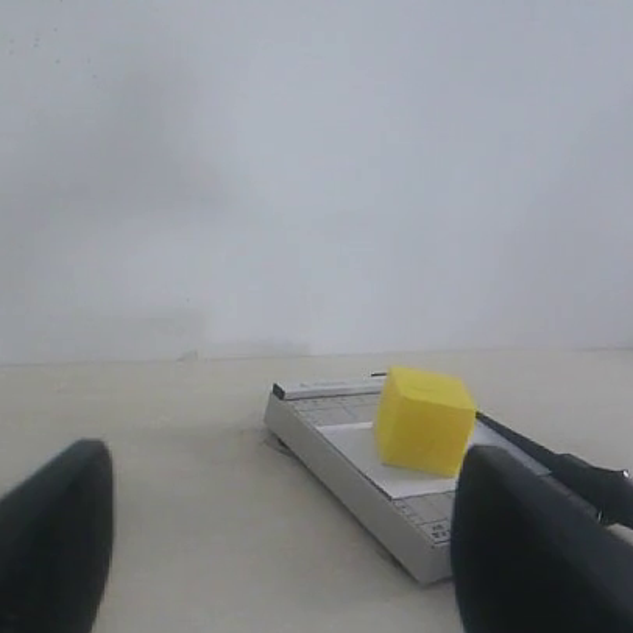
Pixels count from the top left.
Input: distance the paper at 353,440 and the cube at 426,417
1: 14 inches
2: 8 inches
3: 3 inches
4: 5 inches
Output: 3: 3 inches
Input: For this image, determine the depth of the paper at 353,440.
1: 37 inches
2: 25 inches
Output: 2: 25 inches
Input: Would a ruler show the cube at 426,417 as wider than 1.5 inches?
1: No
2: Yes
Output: 2: Yes
